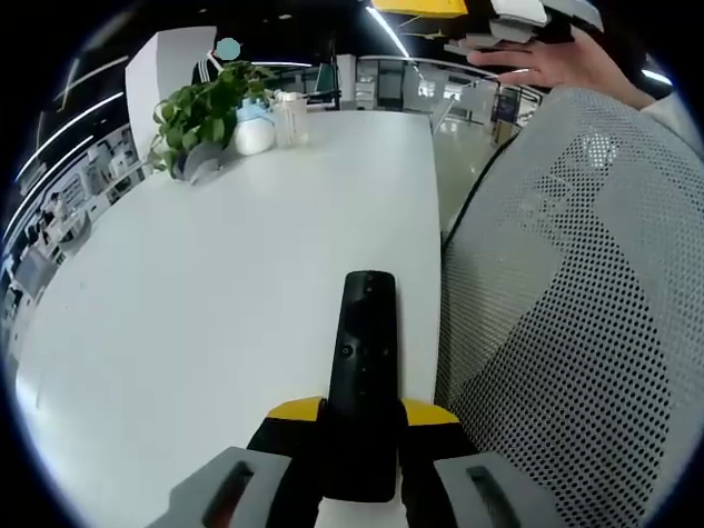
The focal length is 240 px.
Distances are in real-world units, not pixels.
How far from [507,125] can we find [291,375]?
4575 mm

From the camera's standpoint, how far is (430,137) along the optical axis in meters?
0.62

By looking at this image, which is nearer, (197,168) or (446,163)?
(197,168)

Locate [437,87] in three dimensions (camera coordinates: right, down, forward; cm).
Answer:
(185.5, -408.8, 396.1)

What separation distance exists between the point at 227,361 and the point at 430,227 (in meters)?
0.23

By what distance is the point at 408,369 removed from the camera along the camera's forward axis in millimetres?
134

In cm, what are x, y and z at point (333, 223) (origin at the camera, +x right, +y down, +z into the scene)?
(-2.1, -4.4, 25.8)

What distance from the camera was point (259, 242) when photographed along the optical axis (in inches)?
9.49

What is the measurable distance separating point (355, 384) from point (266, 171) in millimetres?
424

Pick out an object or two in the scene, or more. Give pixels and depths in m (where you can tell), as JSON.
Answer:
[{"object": "white table", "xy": [218, 286], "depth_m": 0.196}, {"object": "potted plant", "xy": [201, 108]}, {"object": "black remote control", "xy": [366, 352], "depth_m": 0.116}]

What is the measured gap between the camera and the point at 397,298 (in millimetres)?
178

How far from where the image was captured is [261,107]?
0.45 meters

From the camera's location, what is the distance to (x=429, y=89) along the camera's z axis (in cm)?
409.8

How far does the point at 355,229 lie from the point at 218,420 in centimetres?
21.4

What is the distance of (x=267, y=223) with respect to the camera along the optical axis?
267mm

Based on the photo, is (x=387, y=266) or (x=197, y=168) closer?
(x=387, y=266)

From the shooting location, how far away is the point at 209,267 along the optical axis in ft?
0.71
